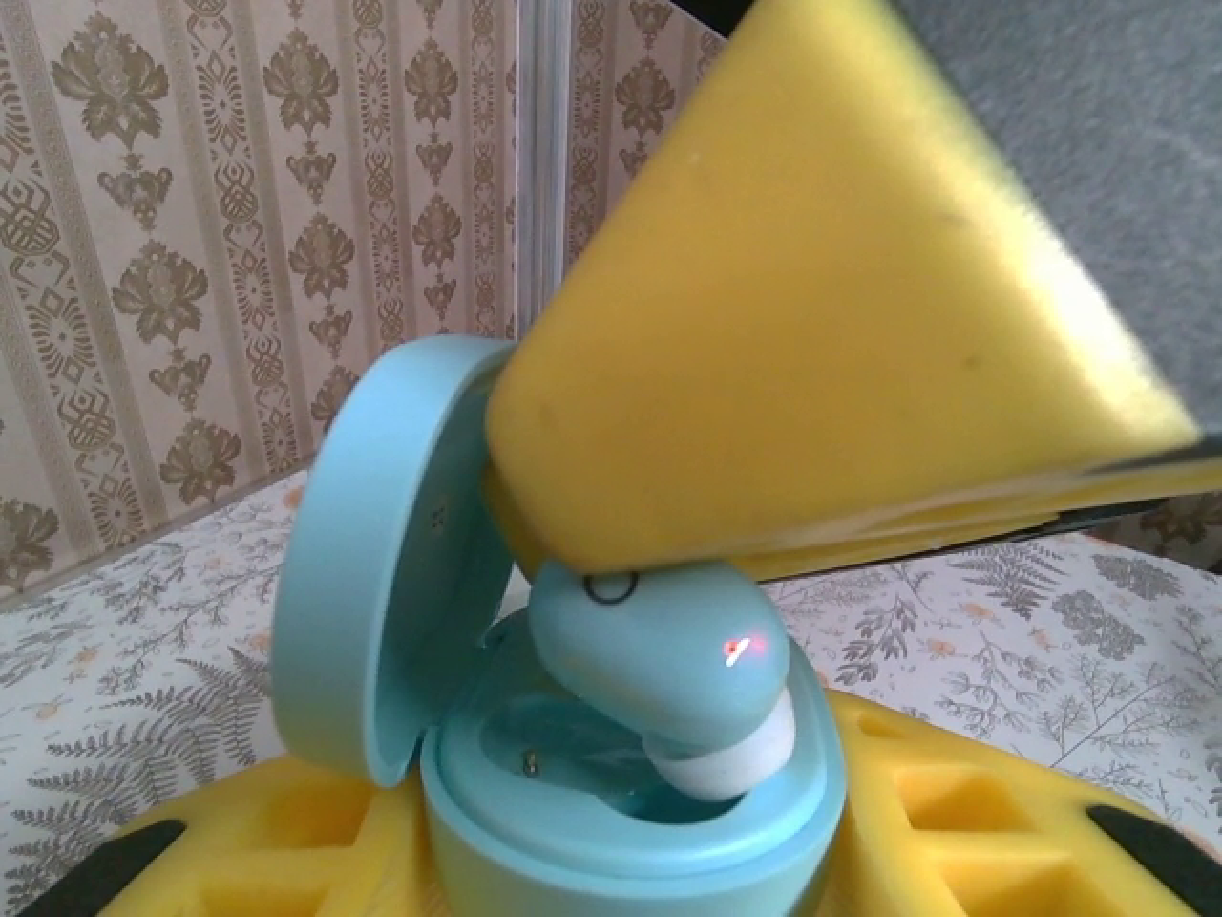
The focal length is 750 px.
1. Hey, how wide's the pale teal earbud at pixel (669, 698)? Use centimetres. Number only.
1.7
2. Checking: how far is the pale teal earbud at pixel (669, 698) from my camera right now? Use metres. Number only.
0.052
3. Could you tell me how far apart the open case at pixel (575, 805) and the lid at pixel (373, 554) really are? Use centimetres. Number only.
2.5
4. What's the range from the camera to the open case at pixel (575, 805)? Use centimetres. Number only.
5.7
